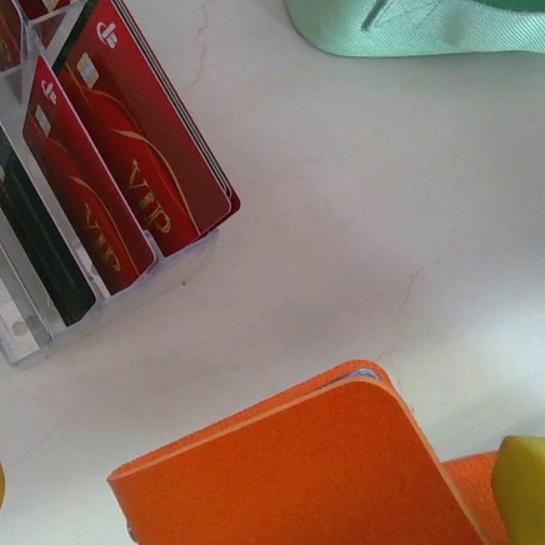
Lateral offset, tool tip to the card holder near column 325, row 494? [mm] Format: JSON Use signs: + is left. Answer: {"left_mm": -15}
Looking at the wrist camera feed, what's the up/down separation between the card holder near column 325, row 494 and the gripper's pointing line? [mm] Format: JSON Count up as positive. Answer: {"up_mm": -6}
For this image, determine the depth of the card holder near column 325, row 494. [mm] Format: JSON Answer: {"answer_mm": 94}
